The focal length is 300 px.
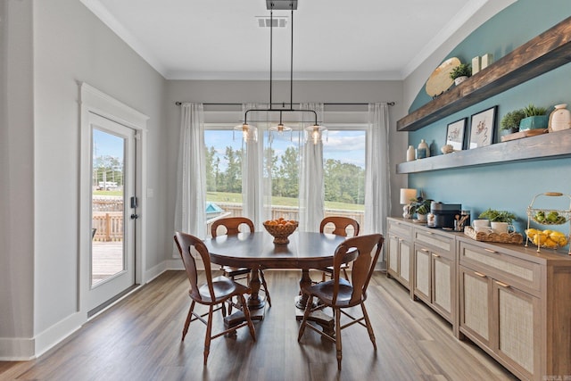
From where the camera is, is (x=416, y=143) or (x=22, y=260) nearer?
(x=22, y=260)

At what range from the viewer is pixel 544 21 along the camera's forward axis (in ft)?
7.06

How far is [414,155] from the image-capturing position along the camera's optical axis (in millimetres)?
4055

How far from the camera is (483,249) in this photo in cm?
225

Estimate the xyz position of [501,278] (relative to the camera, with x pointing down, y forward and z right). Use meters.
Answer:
(0.60, 2.04, 1.47)

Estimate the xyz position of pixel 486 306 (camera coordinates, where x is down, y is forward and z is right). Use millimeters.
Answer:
(845, 2191, 1466)

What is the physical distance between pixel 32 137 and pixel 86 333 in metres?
1.68

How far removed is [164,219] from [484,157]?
13.7ft

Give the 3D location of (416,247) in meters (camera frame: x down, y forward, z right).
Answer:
(0.64, 3.35, 1.46)

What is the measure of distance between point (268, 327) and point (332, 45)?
3306 millimetres

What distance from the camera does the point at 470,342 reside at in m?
2.48

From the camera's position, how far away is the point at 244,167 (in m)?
4.59

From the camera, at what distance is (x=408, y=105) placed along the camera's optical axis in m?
4.50

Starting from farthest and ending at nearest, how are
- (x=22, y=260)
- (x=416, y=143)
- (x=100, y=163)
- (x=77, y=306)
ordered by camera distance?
(x=416, y=143) → (x=100, y=163) → (x=77, y=306) → (x=22, y=260)

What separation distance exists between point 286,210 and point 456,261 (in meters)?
2.58

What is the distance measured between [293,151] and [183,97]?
1912mm

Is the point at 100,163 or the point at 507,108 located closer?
the point at 507,108

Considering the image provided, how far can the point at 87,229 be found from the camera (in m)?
2.87

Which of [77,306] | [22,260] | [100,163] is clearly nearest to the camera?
[22,260]

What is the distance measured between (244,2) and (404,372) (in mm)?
3422

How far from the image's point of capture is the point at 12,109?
7.26ft

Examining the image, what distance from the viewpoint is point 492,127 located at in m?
2.65

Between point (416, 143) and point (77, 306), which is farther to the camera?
point (416, 143)
